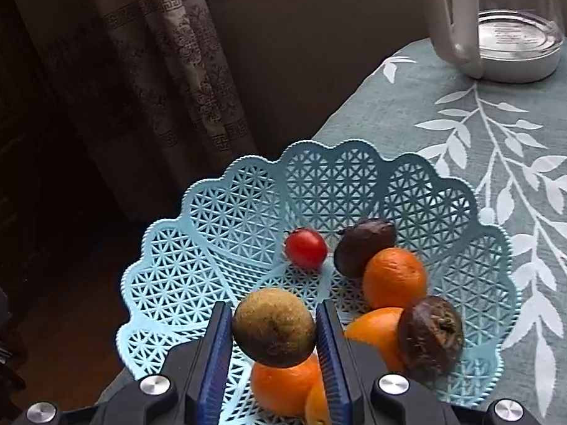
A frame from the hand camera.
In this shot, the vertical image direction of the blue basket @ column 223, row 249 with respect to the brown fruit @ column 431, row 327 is up.
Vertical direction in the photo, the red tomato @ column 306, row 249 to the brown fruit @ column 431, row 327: down.
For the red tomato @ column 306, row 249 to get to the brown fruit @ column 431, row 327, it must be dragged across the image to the right.
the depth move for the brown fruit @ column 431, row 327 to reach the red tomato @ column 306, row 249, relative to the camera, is farther
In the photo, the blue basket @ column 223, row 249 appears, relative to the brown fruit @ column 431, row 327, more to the left.
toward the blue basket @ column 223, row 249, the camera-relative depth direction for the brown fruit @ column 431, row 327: farther
